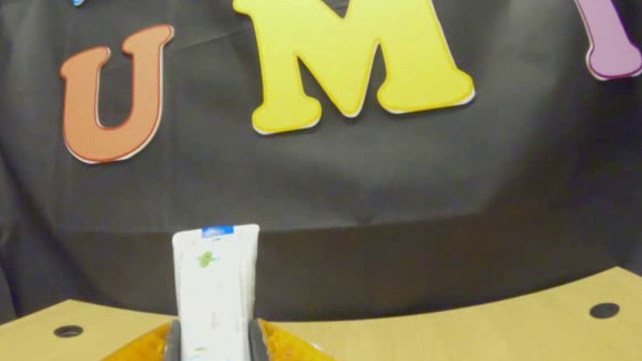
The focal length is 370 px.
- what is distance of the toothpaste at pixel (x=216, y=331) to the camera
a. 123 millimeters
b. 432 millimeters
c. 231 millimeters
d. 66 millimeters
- a.
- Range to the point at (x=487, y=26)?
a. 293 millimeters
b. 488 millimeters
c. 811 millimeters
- b.
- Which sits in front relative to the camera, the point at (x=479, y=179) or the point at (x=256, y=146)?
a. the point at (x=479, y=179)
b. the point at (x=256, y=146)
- a.
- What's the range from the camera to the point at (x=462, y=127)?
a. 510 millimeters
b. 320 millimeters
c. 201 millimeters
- a.
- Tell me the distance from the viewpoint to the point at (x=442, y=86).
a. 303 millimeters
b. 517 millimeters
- b.
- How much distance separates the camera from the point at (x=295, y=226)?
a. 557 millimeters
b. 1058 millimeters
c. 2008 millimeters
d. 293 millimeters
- a.
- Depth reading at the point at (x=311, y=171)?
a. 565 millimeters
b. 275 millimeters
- a.
